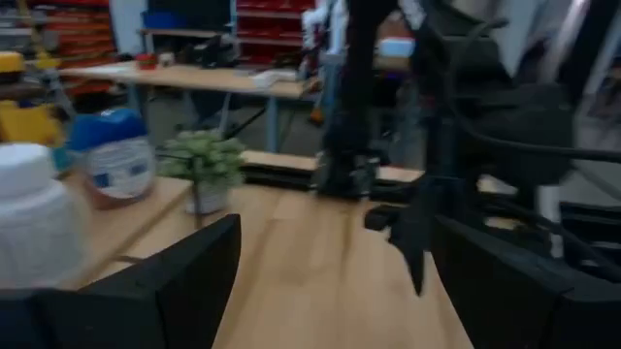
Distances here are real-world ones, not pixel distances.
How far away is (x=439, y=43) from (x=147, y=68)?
8.633 ft

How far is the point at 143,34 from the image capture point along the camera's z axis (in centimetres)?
368.0

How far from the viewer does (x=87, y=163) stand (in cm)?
28.2

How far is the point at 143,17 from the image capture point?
12.431ft

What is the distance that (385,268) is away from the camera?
474 mm

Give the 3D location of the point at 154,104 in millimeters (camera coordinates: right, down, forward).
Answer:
(-2019, -937, 4000)

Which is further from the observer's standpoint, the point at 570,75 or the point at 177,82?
the point at 177,82

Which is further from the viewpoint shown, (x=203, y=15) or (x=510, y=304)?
(x=203, y=15)

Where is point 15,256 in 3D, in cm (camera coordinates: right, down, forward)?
(-19.2, 5.1, 20.1)

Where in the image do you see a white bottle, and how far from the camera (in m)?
(35, 228), 0.201 m

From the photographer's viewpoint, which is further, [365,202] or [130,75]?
[130,75]

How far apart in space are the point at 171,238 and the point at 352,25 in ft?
1.474

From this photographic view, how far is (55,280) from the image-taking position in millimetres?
221

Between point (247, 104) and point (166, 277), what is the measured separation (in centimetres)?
398.7

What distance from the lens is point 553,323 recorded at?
0.060 meters

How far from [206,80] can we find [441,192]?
84.61 inches

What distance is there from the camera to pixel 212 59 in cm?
270.0

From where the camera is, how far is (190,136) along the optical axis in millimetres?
541
